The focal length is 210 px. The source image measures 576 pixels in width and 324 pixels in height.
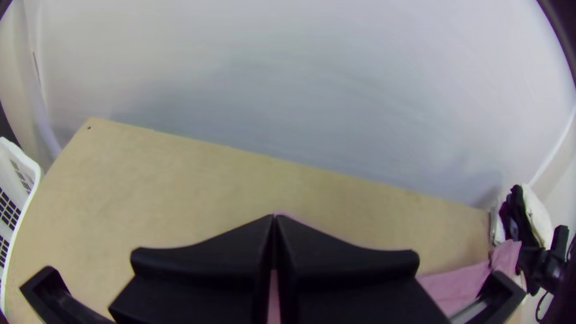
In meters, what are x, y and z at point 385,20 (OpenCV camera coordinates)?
(0.146, -0.190, 0.190)

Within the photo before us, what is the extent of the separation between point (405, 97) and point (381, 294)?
33.3 cm

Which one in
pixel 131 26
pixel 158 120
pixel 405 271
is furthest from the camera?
pixel 158 120

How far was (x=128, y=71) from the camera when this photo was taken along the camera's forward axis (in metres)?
0.265

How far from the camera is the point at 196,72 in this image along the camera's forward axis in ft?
0.908

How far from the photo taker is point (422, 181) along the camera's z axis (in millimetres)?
408

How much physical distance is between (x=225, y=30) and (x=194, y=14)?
0.167 feet

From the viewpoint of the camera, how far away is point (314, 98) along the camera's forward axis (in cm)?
29.9

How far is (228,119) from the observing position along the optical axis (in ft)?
1.113

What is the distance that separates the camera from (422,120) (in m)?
0.295

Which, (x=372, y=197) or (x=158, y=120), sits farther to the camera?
(x=158, y=120)

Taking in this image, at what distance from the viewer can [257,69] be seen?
271mm

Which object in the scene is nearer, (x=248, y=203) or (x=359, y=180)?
(x=248, y=203)

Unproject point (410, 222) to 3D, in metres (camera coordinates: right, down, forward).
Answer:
(0.212, 0.088, 0.262)

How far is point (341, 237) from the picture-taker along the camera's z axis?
22.8cm

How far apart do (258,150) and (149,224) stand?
0.799 ft

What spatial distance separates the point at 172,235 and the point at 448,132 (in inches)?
19.27

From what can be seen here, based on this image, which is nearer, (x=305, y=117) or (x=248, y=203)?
(x=248, y=203)

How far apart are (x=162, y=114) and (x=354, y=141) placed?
0.355 metres

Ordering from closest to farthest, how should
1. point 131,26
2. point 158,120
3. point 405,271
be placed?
point 405,271
point 131,26
point 158,120

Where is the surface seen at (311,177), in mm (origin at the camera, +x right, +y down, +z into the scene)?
(51, 16, 280)

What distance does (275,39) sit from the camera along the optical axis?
0.773 feet

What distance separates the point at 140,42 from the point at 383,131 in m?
0.434
